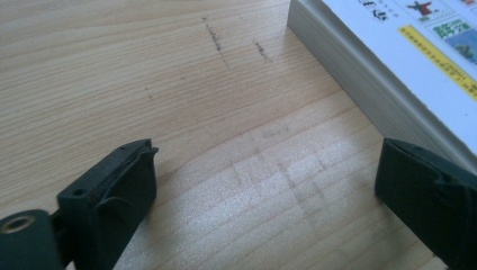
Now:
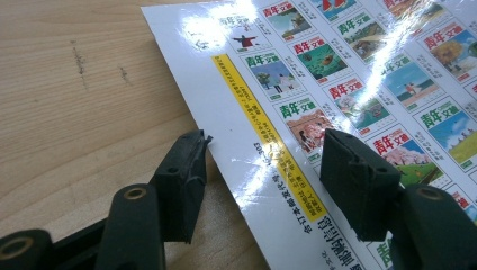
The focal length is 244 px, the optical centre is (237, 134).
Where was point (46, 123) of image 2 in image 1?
[197, 101]
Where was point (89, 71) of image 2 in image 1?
[226, 47]
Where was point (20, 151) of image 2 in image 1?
[180, 128]
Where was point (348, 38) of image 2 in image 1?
out of view
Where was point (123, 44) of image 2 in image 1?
[253, 18]
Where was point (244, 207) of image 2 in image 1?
hidden
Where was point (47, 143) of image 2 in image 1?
[202, 121]
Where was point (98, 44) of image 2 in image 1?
[229, 19]
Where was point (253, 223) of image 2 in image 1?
hidden
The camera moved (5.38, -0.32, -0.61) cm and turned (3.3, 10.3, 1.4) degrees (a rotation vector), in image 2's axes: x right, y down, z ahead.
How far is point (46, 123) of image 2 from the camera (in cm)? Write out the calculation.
Match in image 1: (197, 101)
Lens distortion: small
Corrected for the turn = (197, 101) rotated by (-3.3, -10.3, -1.4) degrees = (150, 116)
Shift in x = 150 - 46 = 104 px
Pixels from centre = 150 - 237 = -87 px
Depth = (focal length * move right - pixels from centre * move ahead) / shift = (244 * 5.38 - (-87) * (-0.61)) / 104 = (1312.72 - 53.07) / 104 = 1259.65 / 104 = 12.1 cm
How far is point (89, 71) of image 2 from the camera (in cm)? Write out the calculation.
Match in image 1: (226, 47)
Lens distortion: small
Corrected for the turn = (226, 47) rotated by (-3.3, -10.3, -1.4) degrees = (180, 61)
Shift in x = 180 - 89 = 91 px
Pixels from centre = 180 - 237 = -57 px
Depth = (focal length * move right - pixels from centre * move ahead) / shift = (244 * 5.38 - (-57) * (-0.61)) / 91 = (1312.72 - 34.77) / 91 = 1277.95 / 91 = 14.0 cm
